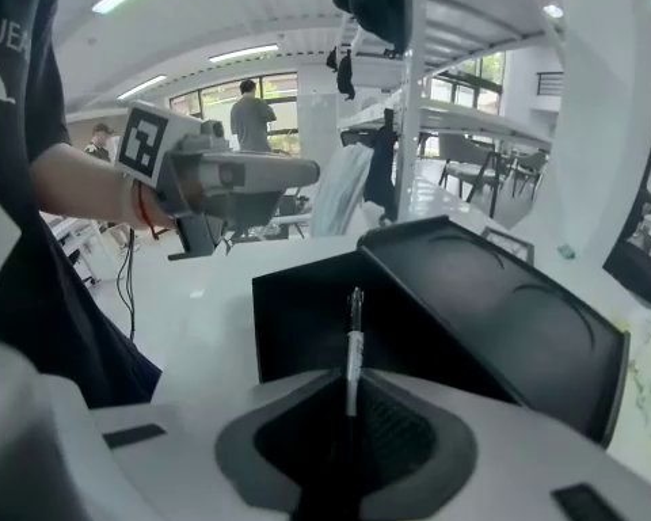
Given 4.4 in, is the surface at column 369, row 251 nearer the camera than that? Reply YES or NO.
NO
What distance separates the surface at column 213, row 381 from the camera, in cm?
17 cm
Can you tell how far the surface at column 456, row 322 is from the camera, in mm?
116 mm
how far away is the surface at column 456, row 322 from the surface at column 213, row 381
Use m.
0.22 m
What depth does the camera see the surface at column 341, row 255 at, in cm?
21 cm
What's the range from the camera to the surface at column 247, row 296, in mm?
267 mm
